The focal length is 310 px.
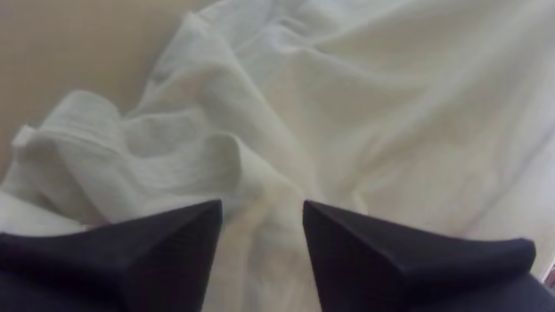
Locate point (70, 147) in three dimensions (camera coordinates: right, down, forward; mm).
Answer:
(-79, -2, 99)

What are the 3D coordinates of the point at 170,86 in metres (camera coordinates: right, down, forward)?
(-0.057, -0.036, 0.153)

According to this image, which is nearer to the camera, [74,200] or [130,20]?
[74,200]

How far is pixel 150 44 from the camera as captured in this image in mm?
210

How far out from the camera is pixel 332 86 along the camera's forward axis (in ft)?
0.659

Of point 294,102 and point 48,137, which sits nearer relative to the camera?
point 48,137

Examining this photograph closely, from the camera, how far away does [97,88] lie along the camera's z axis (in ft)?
0.565

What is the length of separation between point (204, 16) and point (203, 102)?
0.363ft

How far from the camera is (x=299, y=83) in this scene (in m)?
0.202

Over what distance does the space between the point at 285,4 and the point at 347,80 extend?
10.5 cm

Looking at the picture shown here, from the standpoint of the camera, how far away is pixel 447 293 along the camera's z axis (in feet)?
0.142

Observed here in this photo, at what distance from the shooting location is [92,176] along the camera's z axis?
10.5cm

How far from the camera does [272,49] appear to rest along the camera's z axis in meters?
0.207

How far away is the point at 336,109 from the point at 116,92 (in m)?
0.147

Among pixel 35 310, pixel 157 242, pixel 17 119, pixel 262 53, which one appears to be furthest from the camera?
pixel 262 53

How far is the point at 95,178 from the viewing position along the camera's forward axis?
106 millimetres

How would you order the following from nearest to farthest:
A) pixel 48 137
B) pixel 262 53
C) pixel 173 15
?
pixel 48 137, pixel 262 53, pixel 173 15

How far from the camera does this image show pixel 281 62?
0.202 m

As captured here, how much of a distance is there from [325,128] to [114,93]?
0.464 ft

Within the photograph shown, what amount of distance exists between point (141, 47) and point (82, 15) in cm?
6.0

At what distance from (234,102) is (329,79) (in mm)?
76

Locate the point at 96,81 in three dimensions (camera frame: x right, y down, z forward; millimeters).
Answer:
(-119, -47, 174)

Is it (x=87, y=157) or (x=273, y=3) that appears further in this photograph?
(x=273, y=3)
